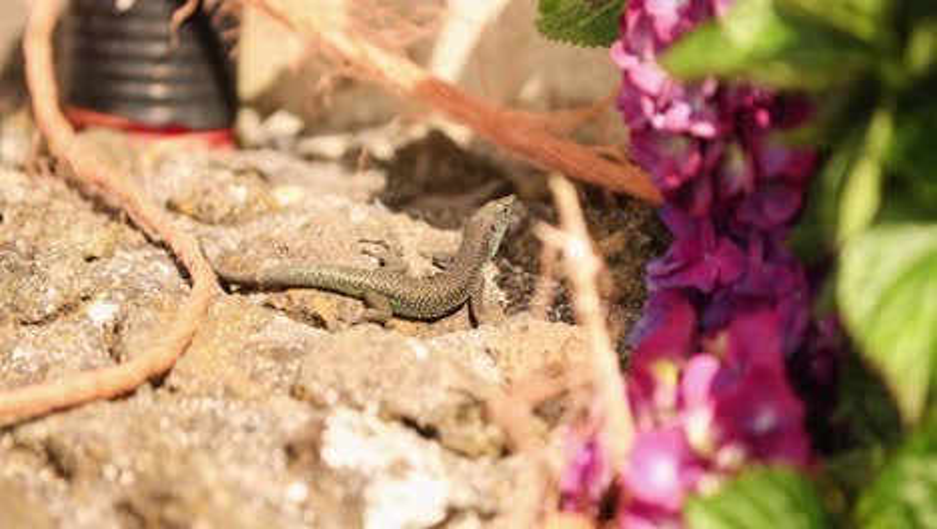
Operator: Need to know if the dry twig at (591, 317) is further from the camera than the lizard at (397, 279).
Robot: No.
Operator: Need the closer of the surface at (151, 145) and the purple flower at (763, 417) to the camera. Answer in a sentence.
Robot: The closer one is the purple flower at (763, 417).
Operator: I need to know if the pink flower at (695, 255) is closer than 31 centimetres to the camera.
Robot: No.
